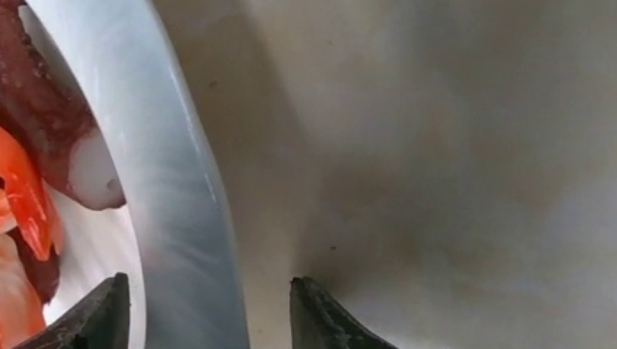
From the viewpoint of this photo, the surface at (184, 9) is 14.0 centimeters away.
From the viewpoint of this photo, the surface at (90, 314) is 10.9 centimeters away.
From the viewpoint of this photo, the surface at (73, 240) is 17.4 centimeters away.
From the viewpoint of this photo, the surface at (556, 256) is 12.0 centimeters away.
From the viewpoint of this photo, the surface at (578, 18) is 10.6 centimeters away.
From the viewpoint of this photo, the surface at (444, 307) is 13.4 centimeters away.
